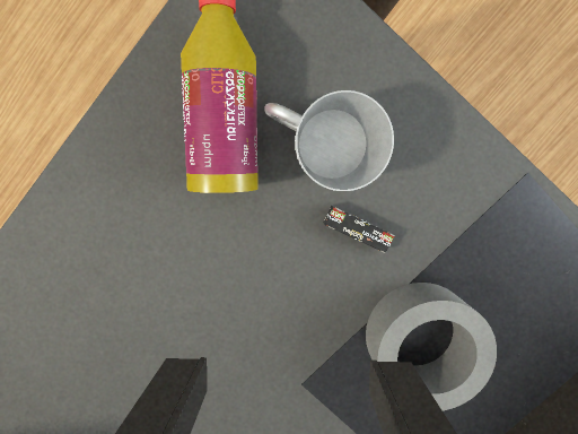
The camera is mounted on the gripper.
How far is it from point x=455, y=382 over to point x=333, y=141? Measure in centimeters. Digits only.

26.3

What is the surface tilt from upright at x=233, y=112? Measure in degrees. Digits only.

63

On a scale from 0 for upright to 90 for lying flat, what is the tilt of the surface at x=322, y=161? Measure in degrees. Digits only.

90

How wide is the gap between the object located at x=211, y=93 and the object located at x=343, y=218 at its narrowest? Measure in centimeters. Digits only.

7.4

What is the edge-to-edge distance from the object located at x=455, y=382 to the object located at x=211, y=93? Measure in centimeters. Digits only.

17.4

